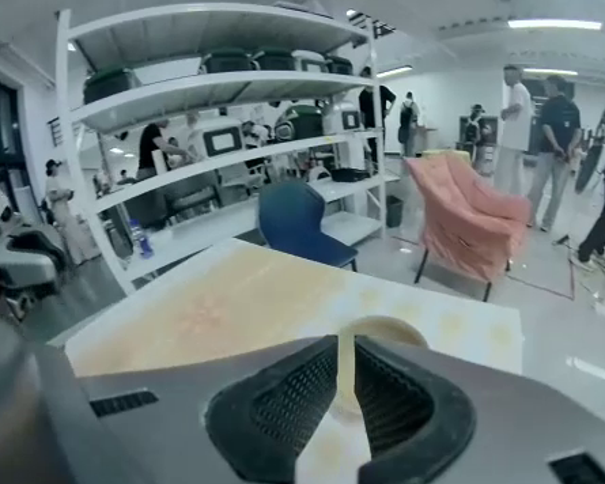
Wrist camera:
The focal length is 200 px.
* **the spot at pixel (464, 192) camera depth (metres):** 1.13
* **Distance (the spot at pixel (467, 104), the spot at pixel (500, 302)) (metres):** 4.55
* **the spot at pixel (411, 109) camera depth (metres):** 3.66
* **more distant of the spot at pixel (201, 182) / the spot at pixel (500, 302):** spot at pixel (201, 182)
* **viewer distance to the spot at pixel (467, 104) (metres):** 2.98
